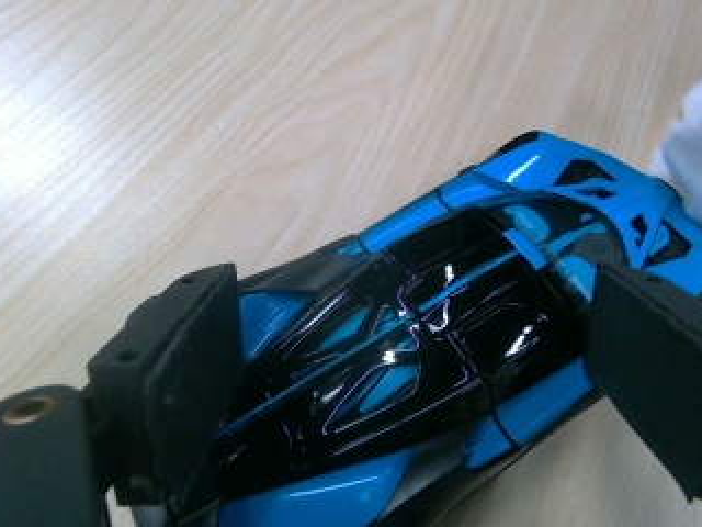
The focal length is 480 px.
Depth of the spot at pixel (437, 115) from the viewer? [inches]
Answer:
7.0 in
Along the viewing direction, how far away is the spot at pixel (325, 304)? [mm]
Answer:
92 mm
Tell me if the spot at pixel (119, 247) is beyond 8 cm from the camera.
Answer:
Yes
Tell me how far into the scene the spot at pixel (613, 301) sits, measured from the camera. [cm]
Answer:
8.2 cm
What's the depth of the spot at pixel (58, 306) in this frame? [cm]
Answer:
14.2 cm
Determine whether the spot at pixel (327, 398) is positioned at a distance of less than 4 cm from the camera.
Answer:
No
